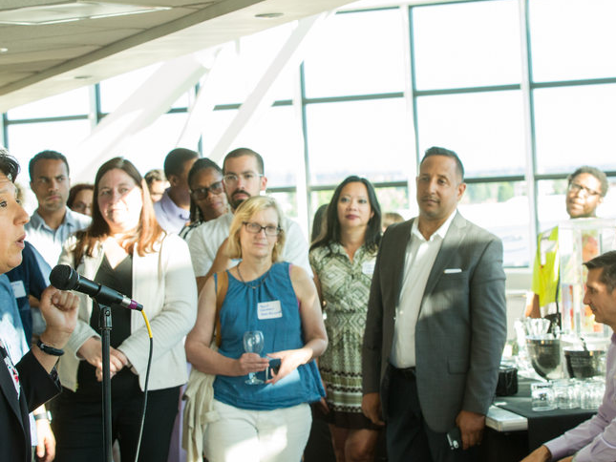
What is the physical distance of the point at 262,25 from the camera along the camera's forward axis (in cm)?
587

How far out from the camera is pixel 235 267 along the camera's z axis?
424 centimetres

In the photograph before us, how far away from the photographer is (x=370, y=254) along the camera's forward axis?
4.81m

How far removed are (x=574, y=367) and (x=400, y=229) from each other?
37.0 inches

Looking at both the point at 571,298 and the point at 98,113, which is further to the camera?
the point at 98,113

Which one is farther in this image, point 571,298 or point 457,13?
point 457,13

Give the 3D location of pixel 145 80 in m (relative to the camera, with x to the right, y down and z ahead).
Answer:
(-1.97, -1.83, 12.25)

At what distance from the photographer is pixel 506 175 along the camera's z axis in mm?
12156

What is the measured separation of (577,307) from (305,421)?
171cm

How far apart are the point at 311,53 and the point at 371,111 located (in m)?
1.06

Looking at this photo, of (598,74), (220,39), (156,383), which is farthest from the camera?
(598,74)

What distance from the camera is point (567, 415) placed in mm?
3925

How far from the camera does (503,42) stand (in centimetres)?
1204

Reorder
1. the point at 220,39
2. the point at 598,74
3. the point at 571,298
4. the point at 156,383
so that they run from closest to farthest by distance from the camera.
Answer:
the point at 156,383 < the point at 571,298 < the point at 220,39 < the point at 598,74

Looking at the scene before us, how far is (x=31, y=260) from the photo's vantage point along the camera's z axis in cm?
400

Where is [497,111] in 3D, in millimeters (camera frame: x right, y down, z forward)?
(2306, -1461, 12126)

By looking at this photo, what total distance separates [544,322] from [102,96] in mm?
10253

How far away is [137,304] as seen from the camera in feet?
9.11

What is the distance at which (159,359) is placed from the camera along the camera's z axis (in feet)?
12.7

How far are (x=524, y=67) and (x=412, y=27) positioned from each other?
148 centimetres

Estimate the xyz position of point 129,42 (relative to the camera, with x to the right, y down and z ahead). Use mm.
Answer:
(-1179, -1247, 6642)

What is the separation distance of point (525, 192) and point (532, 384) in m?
8.12

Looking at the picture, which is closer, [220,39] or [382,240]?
[382,240]
